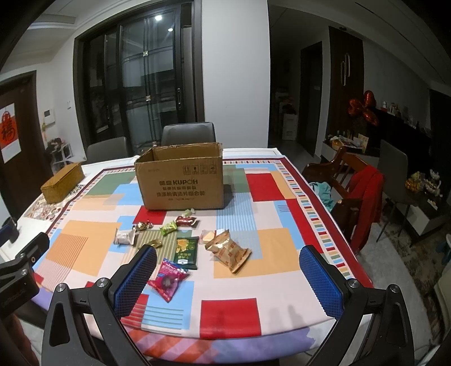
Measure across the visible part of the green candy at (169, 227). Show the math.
True span ~ 4.4 cm
Endpoints: (160, 232), (176, 224)
Span in pixels = sqrt((176 - 160)**2 + (232 - 224)**2) = 18 px
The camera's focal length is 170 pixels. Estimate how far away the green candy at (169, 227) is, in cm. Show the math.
Depth = focal length * true span / span in pixels = 170 * 4.4 / 18 = 41.6 cm
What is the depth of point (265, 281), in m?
0.294
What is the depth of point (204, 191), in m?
0.448
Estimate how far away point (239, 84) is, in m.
1.300
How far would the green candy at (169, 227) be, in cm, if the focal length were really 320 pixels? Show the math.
Depth = focal length * true span / span in pixels = 320 * 4.4 / 18 = 78.2 cm
